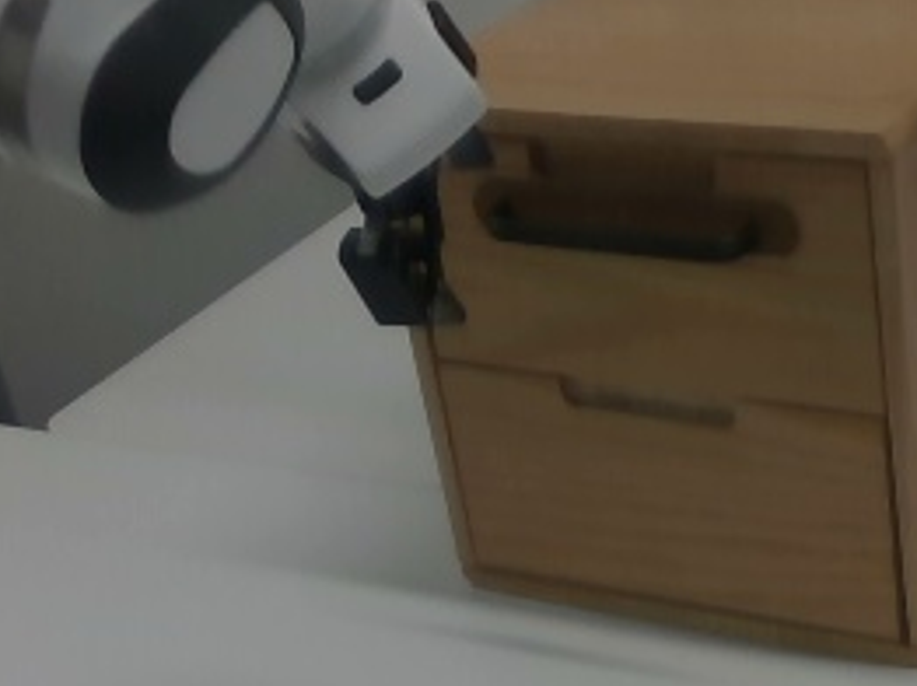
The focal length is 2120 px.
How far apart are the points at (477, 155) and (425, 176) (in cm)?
10.2
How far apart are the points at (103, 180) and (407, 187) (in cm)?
21.4
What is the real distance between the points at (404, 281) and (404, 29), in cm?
13.9
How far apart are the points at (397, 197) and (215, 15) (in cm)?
20.0
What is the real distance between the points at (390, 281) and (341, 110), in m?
0.122
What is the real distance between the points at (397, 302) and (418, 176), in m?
0.062
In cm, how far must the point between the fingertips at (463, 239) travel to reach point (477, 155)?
4.5
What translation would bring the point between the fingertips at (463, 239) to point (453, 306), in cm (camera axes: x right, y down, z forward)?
-0.1, 4.0, -3.6
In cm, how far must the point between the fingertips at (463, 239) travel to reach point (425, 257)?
7.5
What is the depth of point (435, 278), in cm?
103.3
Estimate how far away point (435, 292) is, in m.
1.034
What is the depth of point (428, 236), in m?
1.019
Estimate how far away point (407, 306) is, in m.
1.024
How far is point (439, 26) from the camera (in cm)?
102.2
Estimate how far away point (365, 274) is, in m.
0.996
